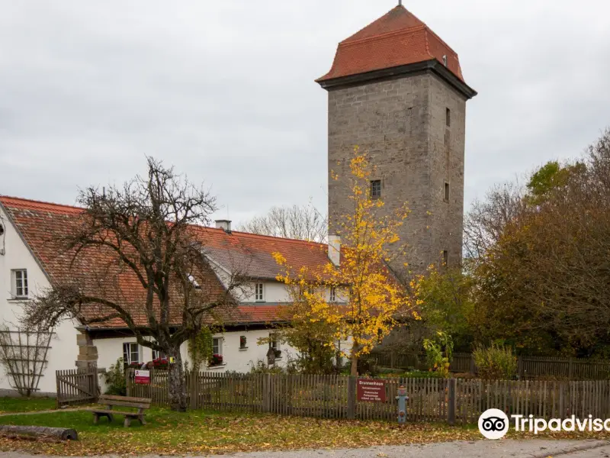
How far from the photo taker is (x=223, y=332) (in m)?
24.0

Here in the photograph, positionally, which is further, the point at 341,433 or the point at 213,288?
the point at 213,288

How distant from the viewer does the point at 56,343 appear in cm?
2100

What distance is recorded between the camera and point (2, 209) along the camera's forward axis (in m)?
22.1

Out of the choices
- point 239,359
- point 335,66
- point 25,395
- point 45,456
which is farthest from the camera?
point 335,66

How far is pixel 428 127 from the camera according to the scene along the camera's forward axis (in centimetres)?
3489

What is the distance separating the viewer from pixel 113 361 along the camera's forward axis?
68.4 feet

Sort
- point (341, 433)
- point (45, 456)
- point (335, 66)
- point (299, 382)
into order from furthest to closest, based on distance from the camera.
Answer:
point (335, 66)
point (299, 382)
point (341, 433)
point (45, 456)

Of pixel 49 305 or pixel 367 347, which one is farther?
pixel 367 347

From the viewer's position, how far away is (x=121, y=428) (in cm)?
1561

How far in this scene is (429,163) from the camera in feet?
114

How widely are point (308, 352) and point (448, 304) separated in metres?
10.1

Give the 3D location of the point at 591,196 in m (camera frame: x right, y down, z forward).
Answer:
(13.71, -1.55, 30.44)

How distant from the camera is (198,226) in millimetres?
21478

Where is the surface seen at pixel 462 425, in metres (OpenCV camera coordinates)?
(3.99, 4.98, 16.13)

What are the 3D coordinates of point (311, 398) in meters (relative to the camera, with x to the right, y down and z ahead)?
(0.18, 4.74, 17.77)

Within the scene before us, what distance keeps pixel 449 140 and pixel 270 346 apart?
17.9m

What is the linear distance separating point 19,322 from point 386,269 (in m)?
19.4

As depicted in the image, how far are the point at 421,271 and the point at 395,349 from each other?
6.08m

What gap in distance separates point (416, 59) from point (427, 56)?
24.9 inches

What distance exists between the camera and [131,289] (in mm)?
22812

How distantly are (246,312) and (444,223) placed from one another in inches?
602
